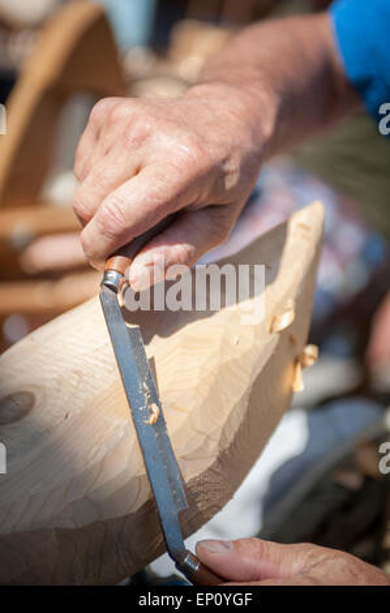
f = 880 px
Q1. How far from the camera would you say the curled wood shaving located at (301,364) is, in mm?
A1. about 602mm

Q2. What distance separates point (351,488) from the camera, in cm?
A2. about 73.0cm

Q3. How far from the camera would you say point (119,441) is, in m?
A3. about 0.489m

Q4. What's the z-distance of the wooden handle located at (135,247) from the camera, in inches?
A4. about 20.3in

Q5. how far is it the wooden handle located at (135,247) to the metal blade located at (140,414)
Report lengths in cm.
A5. about 9.7cm

